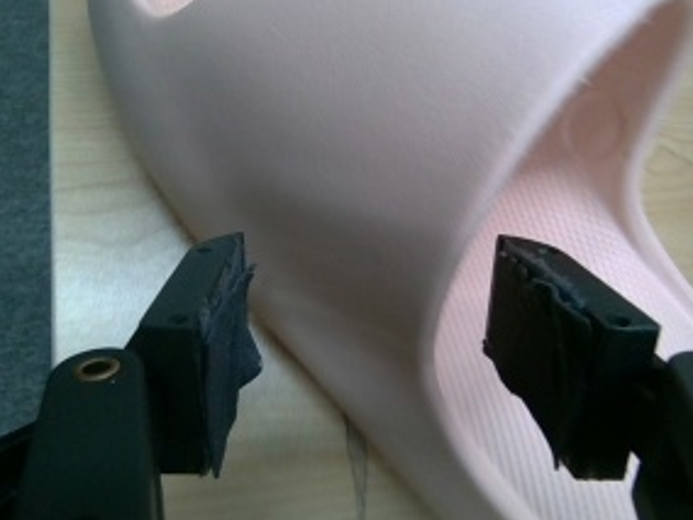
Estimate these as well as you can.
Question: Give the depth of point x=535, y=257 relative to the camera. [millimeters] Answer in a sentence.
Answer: Point x=535, y=257 is at a depth of 95 mm.

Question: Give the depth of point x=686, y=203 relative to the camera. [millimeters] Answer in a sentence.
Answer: Point x=686, y=203 is at a depth of 193 mm.

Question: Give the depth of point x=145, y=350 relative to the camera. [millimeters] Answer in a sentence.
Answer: Point x=145, y=350 is at a depth of 70 mm.

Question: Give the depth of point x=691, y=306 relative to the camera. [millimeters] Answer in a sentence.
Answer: Point x=691, y=306 is at a depth of 181 mm.

